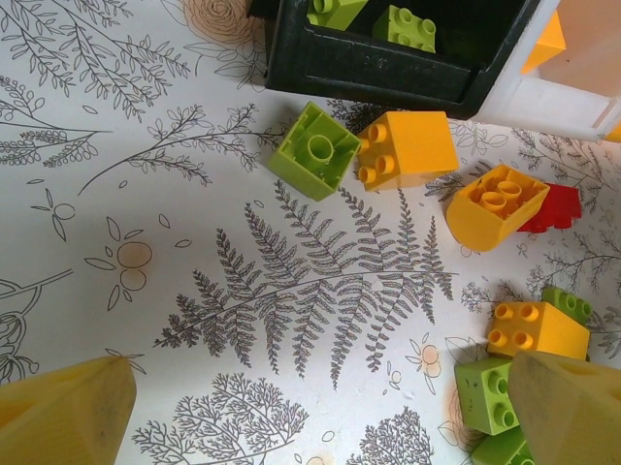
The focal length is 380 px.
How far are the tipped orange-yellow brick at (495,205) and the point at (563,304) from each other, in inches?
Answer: About 3.6 inches.
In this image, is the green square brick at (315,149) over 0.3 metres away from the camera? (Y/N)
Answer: N
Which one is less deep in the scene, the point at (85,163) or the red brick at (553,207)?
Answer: That would be the point at (85,163).
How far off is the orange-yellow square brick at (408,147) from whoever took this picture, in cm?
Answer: That's 18.1 centimetres.
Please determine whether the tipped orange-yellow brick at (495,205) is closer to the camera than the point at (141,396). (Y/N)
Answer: N
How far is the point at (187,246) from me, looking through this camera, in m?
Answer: It's 0.162 metres away.
